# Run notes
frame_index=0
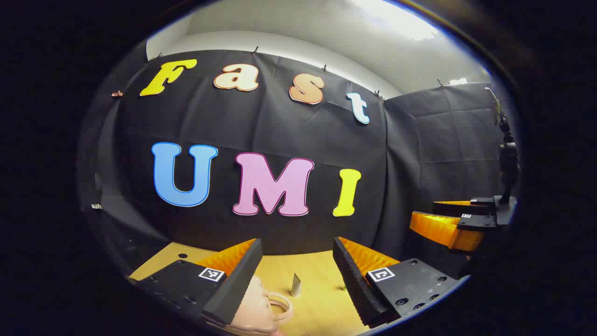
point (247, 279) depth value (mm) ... 84
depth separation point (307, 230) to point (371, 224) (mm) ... 121
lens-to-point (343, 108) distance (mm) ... 829
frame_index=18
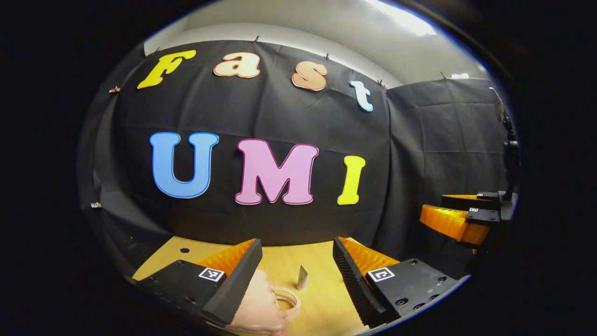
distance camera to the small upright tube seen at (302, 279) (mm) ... 356
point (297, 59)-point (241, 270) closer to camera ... point (241, 270)
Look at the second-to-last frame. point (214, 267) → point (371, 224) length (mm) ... 1000
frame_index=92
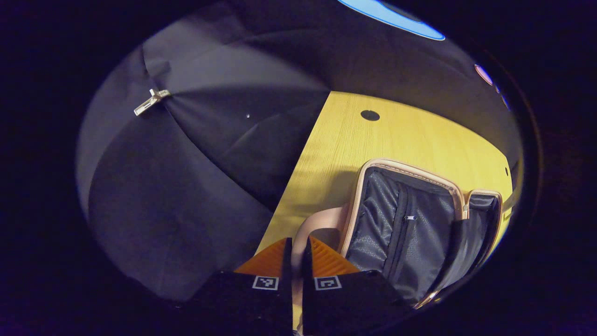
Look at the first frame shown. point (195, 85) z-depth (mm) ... 523
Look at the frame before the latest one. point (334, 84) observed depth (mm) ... 750
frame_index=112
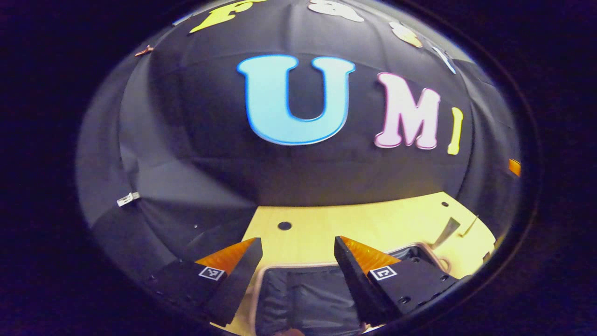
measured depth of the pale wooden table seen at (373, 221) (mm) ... 531
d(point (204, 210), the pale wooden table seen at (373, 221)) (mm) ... 691
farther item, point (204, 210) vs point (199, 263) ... point (204, 210)
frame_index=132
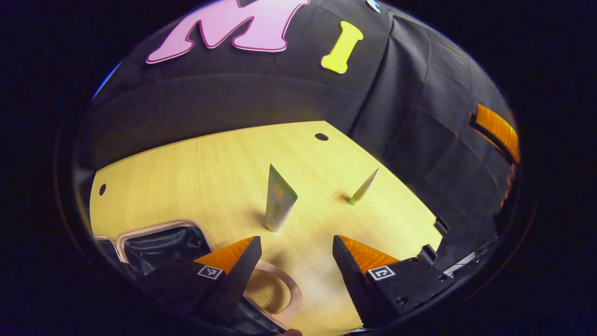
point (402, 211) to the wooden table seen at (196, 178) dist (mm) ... 594
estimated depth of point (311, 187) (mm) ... 368
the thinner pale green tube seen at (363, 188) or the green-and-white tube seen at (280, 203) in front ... green-and-white tube
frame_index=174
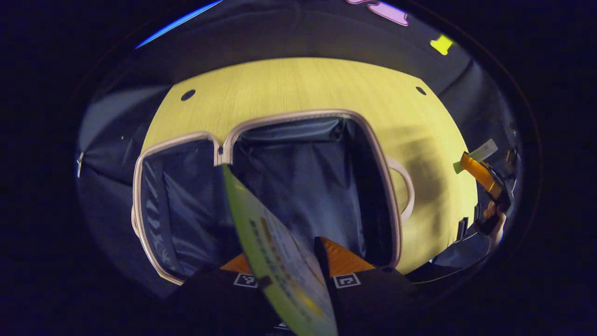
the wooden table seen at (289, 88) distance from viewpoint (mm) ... 306
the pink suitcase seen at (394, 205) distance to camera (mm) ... 156
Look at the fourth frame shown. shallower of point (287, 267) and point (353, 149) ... point (287, 267)
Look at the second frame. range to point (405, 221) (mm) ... 709
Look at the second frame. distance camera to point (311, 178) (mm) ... 705
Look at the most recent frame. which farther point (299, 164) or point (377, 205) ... point (299, 164)
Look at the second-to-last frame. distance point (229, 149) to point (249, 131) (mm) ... 127
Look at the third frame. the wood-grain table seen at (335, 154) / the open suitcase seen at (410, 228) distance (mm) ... 235
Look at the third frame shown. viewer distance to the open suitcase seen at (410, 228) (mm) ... 170
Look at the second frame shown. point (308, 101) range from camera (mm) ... 689
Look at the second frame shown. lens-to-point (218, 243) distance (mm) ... 618
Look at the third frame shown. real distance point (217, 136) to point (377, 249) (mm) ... 478
